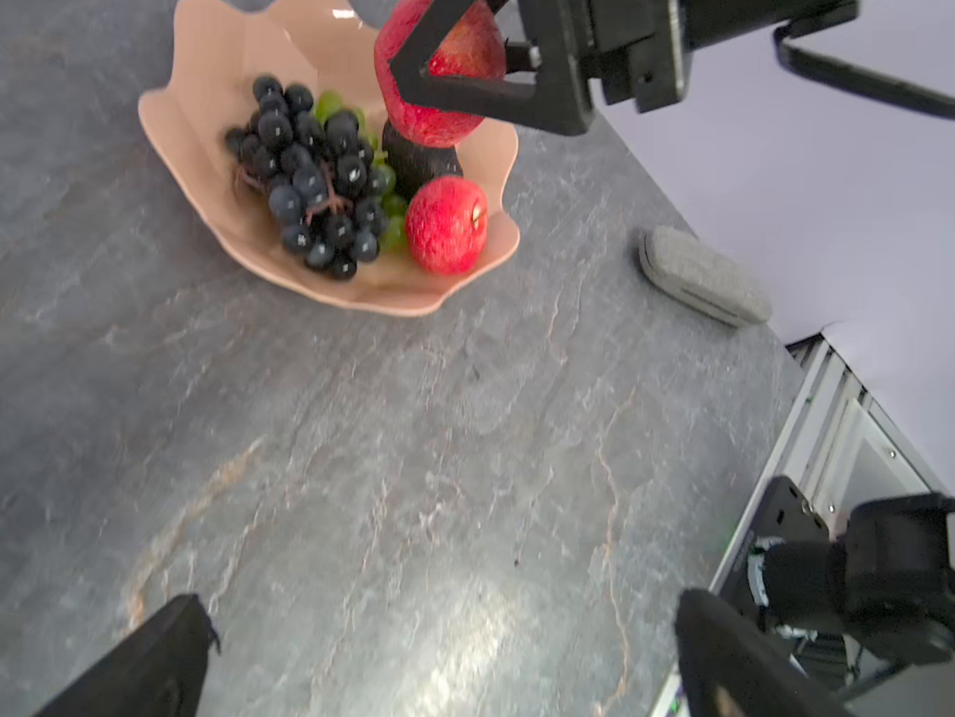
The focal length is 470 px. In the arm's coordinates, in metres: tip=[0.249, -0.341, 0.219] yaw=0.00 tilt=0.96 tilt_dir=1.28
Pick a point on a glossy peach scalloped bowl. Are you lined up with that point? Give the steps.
Glossy peach scalloped bowl: at (305, 40)
Spot straight below the gripper: (290, 604)
Error right in the image ~ -0.036 m, after correcting for the viewing angle (in raw pixels, the point is right of the landing spot)
Error up in the image ~ 0.357 m
Image right, in the arm's axes = (cos(yaw), sin(yaw)) = (cos(0.00), sin(0.00)) = (1.000, 0.000)
Image up, in the arm's axes = (-sin(yaw), cos(yaw)) = (0.000, 1.000)
Move = error right * image right + error up * image up = -0.036 * (1.000, 0.000) + 0.357 * (0.000, 1.000) = (-0.036, 0.357) m
Target = tip + move = (0.249, -0.341) + (-0.036, 0.357) = (0.213, 0.016) m
Length of the move = sqrt((-0.036)**2 + 0.357**2) = 0.359 m
Lined up (within 0.02 m)? 0.359 >= 0.02, so no
